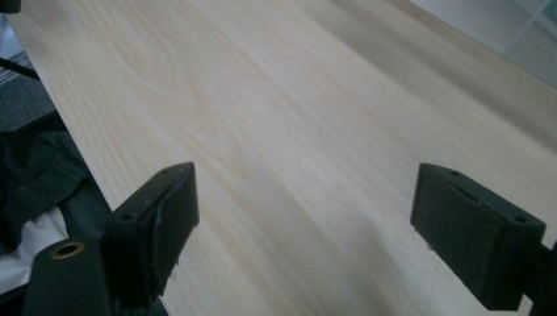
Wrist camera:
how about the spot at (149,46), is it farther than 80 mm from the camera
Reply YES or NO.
YES
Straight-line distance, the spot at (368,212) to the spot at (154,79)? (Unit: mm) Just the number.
145
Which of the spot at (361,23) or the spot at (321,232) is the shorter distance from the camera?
spot at (321,232)
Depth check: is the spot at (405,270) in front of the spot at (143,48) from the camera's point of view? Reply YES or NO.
YES
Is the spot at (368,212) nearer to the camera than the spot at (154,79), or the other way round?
spot at (368,212)
